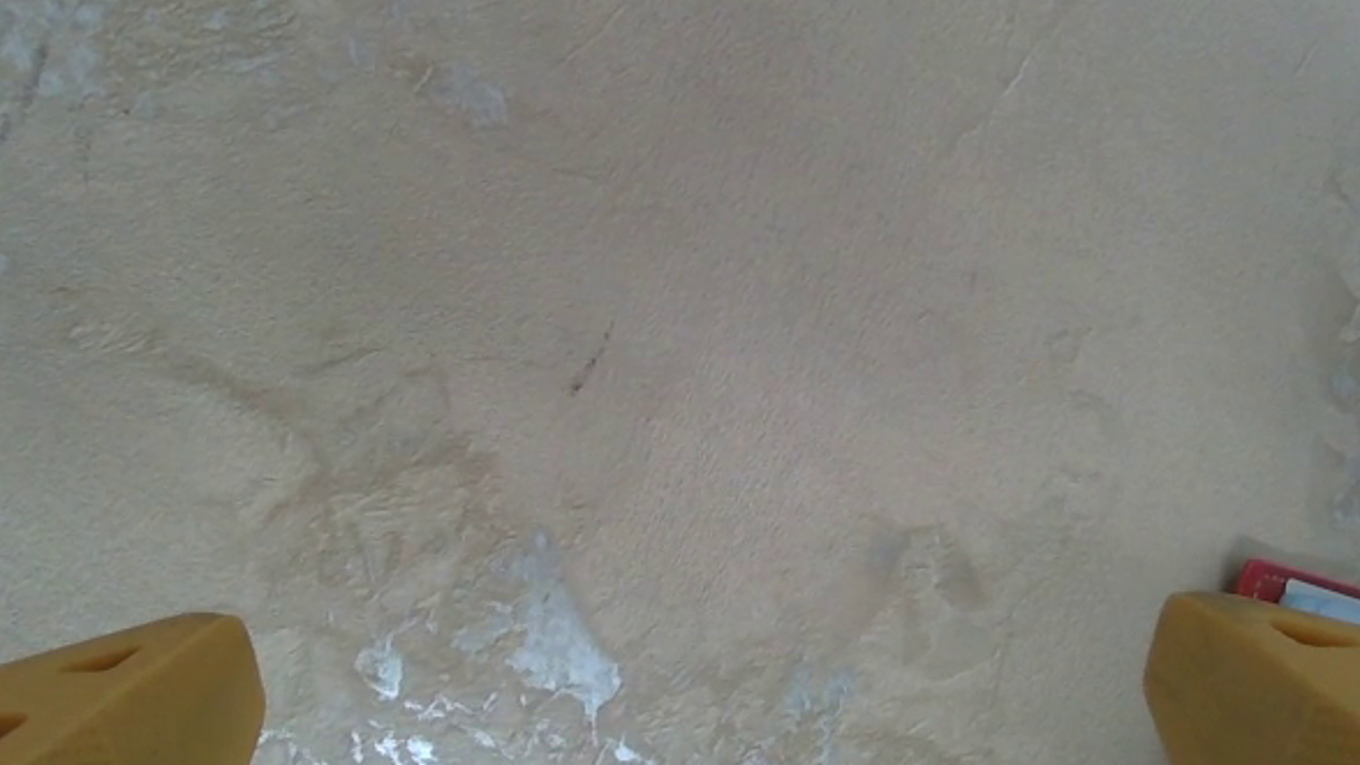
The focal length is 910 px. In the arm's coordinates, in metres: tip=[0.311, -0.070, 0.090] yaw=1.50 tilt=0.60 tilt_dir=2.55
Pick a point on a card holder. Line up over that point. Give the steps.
Card holder: pixel (1277, 581)
Where the gripper would land: (555, 524)
Offset right in the image ≈ 0.173 m
Offset up in the image ≈ -0.021 m
Image right, in the arm's axes = (cos(yaw), sin(yaw)) = (cos(1.50), sin(1.50)) = (0.071, 0.997)
Image up, in the arm's axes = (-sin(yaw), cos(yaw)) = (-0.997, 0.071)
Move = offset right * image right + offset up * image up = 0.173 * (0.071, 0.997) + (-0.021) * (-0.997, 0.071) = (0.033, 0.171) m
New position = tip + move = (0.311, -0.070) + (0.033, 0.171) = (0.344, 0.101) m
Distance to move = sqrt(0.033^2 + 0.171^2) = 0.174 m
Already lined up (within 0.02 m)? 0.174 >= 0.02, so no
